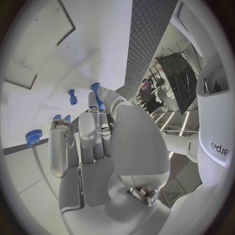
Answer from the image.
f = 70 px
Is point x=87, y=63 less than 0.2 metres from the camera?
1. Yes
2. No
1
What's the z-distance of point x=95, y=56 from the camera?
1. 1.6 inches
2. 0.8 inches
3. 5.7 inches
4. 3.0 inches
4
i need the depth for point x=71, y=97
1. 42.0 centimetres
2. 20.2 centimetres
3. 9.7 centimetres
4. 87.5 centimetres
3
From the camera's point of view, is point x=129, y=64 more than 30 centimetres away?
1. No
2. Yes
1
